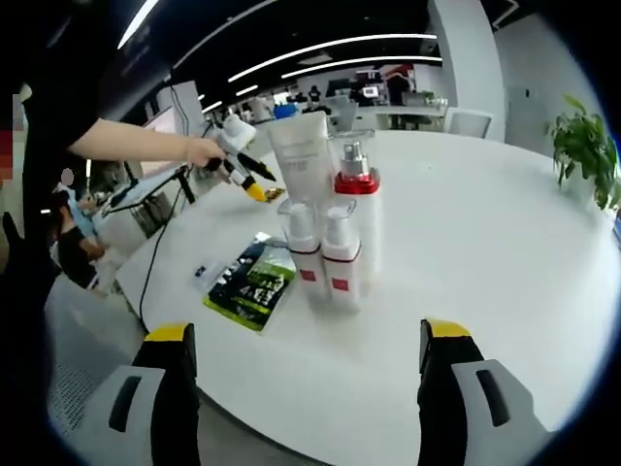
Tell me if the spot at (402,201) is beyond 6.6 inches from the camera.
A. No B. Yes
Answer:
B.
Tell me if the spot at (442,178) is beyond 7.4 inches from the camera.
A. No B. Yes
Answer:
B.
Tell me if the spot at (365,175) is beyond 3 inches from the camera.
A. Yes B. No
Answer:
A.
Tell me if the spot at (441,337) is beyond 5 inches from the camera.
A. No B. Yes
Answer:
A.
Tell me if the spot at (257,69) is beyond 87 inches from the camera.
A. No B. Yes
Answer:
B.
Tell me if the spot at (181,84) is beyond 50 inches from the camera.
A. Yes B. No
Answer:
A.
